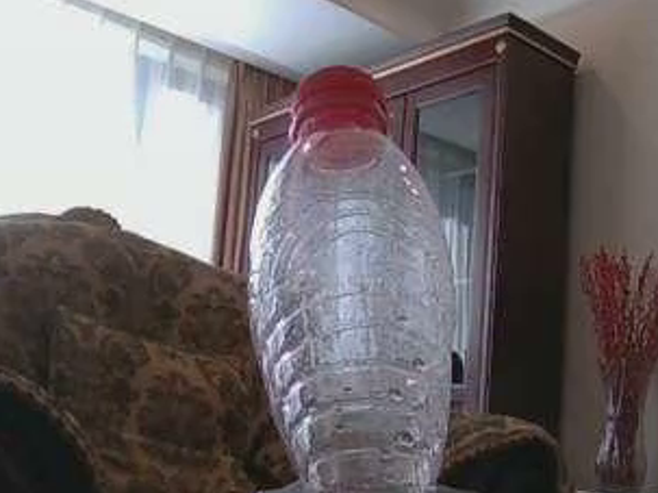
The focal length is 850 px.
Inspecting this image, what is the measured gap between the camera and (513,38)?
296.2 centimetres

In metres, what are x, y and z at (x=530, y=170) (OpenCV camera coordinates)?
(0.695, -0.257, 2.966)

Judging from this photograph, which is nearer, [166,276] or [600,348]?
[166,276]

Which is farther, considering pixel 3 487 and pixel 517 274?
pixel 517 274

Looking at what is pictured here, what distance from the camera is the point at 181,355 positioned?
5.440ft

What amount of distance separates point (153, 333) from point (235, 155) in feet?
8.187

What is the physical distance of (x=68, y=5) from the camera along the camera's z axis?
3.695 meters

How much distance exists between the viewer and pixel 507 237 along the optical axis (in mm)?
2844

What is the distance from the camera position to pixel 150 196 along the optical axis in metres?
3.848

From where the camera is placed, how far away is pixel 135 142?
12.543 feet

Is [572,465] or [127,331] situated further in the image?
[572,465]

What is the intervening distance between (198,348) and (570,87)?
199.7 centimetres

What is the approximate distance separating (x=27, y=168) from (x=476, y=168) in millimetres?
1826

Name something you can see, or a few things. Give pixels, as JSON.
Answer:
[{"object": "bottle", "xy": [355, 359]}]

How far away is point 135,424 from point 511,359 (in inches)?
64.23

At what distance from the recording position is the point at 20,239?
158.4cm

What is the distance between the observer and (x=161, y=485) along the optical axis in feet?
4.676

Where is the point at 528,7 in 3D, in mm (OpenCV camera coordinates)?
(791, -941, 3451)
